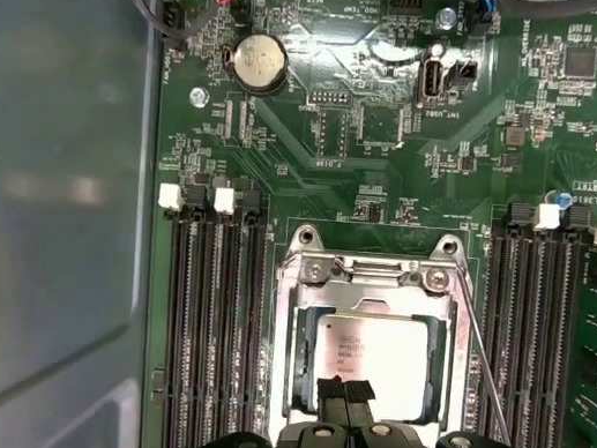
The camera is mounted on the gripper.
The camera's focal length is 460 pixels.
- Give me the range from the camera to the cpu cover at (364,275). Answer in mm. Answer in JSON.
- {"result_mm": 173}
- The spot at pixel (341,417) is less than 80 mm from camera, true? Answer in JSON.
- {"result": false}
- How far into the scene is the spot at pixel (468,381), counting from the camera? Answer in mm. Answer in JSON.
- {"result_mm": 175}
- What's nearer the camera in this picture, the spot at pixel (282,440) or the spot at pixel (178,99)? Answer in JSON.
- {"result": "spot at pixel (282,440)"}
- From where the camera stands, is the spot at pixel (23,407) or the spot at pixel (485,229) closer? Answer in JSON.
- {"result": "spot at pixel (23,407)"}
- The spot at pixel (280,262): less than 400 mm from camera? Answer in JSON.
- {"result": true}
